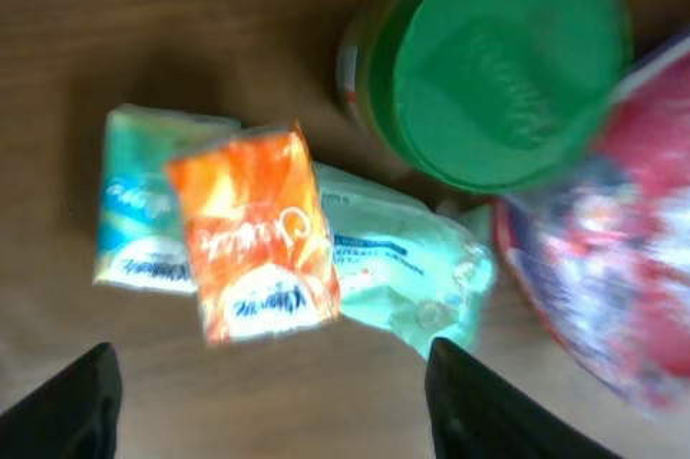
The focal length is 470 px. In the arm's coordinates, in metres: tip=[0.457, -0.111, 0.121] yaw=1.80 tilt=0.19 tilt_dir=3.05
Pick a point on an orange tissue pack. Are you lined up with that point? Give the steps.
Orange tissue pack: at (244, 184)
Spot straight below the gripper: (261, 234)
Error right in the image ≈ -0.006 m
Error up in the image ≈ 0.019 m
Image right, in the arm's axes = (cos(yaw), sin(yaw)) = (cos(1.80), sin(1.80)) = (-0.227, 0.974)
Image up, in the arm's axes = (-sin(yaw), cos(yaw)) = (-0.974, -0.227)
Move = error right × image right + error up × image up = -0.006 × (-0.227, 0.974) + 0.019 × (-0.974, -0.227) = (-0.017, -0.010) m
Target = tip + move = (0.457, -0.111) + (-0.017, -0.010) = (0.440, -0.121) m
Distance to move = √((-0.017)² + (-0.010)²) = 0.01972 m
Lined up (within 0.02 m)? 0.01972 < 0.02, so yes
